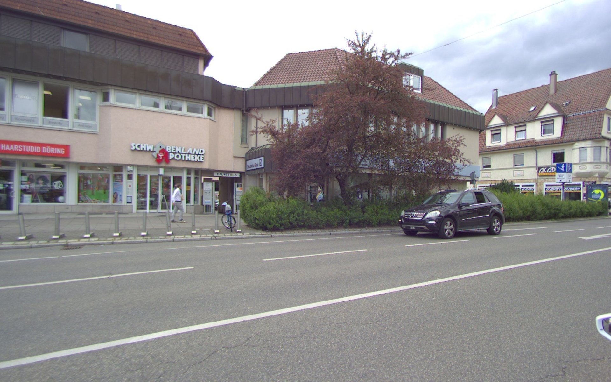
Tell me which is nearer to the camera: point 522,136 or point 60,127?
point 60,127

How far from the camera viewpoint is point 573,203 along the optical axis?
73.5 ft

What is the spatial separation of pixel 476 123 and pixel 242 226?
22516mm

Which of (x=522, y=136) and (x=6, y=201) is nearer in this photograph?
(x=6, y=201)

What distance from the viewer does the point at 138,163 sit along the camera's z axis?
1822 centimetres

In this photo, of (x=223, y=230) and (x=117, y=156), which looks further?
(x=117, y=156)

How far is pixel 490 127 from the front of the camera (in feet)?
131

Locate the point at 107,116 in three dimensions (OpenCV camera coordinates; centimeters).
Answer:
(-1087, -398, 1701)

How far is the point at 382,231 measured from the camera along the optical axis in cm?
1242

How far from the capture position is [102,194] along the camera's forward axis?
61.2 ft

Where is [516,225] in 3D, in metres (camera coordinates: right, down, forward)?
(10.09, 1.50, 15.14)

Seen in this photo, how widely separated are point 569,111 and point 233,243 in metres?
40.2

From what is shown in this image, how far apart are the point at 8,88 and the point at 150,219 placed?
9842mm

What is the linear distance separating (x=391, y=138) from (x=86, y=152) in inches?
645

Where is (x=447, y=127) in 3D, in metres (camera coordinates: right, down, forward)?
(11.04, -4.98, 24.72)

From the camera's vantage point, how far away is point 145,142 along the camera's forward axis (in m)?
17.8

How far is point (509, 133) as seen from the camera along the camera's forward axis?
38.5 metres

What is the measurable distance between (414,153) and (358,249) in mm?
10537

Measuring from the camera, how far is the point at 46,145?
16.0 m

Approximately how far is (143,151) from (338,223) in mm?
11885

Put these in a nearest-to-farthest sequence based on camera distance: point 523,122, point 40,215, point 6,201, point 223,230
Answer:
point 223,230 < point 40,215 < point 6,201 < point 523,122

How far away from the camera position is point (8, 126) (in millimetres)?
15388

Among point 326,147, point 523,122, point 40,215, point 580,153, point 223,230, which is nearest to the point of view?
point 223,230
